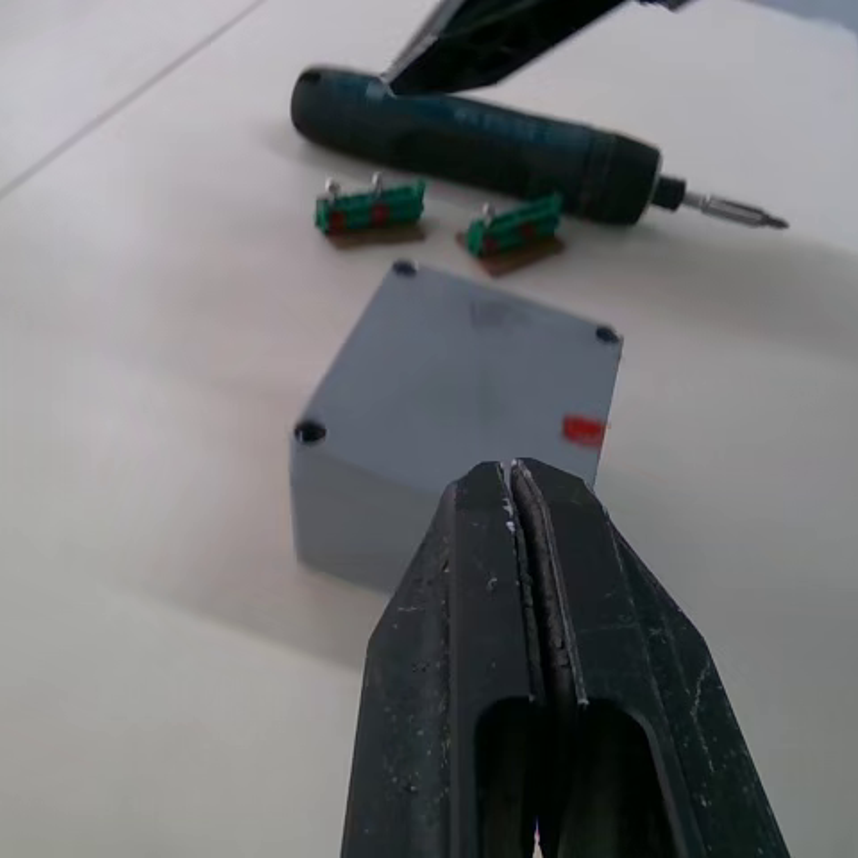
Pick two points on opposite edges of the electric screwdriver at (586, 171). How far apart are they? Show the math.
True size ≈ 24.5 cm
Opposite edges: (294, 96), (787, 224)
Size in pixels = sqrt((787 - 294)^2 + (224 - 96)^2) = 509 px
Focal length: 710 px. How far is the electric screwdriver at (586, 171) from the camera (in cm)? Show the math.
Depth = focal length * true size / size in pixels = 710 * 24.5 / 509 = 34.2 cm
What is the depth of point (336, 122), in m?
0.319
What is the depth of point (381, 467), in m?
0.165
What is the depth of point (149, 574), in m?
0.196
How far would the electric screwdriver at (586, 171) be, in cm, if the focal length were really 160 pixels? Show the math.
Depth = focal length * true size / size in pixels = 160 * 24.5 / 509 = 7.7 cm
